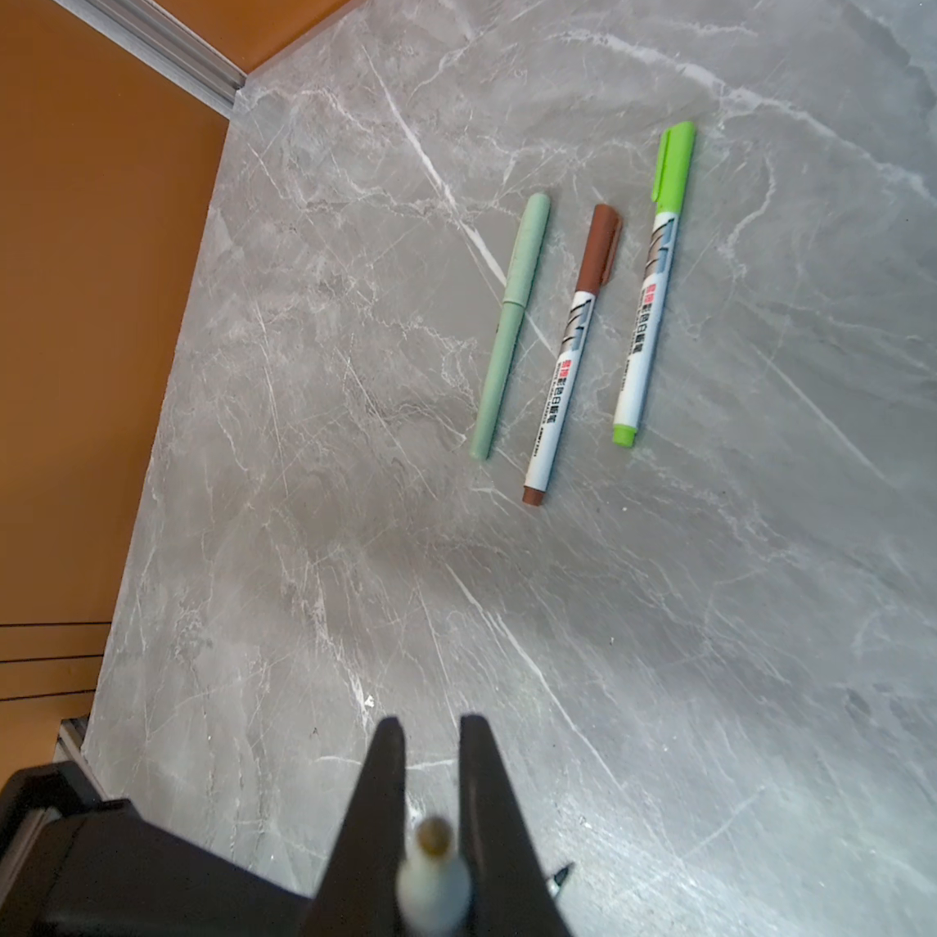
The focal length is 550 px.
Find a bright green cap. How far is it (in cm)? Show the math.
Position in the image: (677, 137)
Opposite edges: (664, 212), (681, 123)
Span in the image = sqrt((681 - 664)^2 + (212 - 123)^2) = 91 px
Actual span: about 3.9 cm
Distance = focal length * actual span / span in the image = 550 * 3.9 / 91 = 23.6 cm
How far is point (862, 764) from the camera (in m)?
0.176
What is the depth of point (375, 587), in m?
0.335
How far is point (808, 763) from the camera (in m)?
0.184
